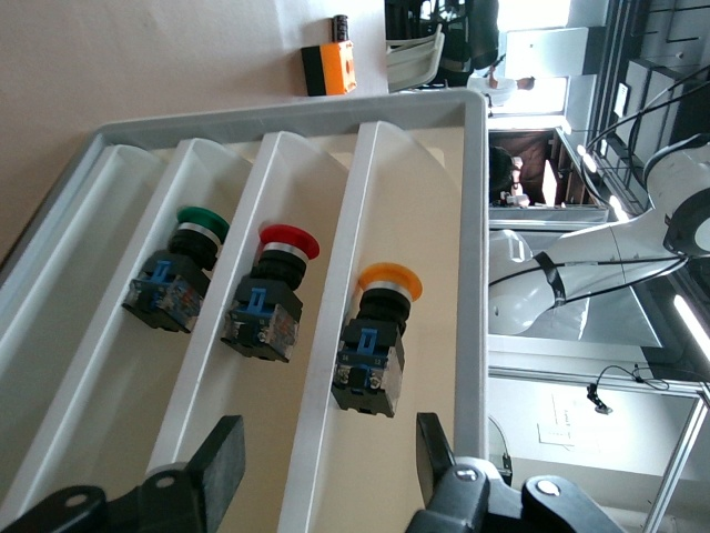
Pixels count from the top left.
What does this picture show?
A gripper's view of a compartmented tray holding three push-button switches with green, red and orange caps, with a white robot arm in the background.

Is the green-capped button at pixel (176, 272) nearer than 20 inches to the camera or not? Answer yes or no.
yes

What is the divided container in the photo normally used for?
Sorting and holding small parts

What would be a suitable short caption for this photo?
Push-button switches in a divided tray

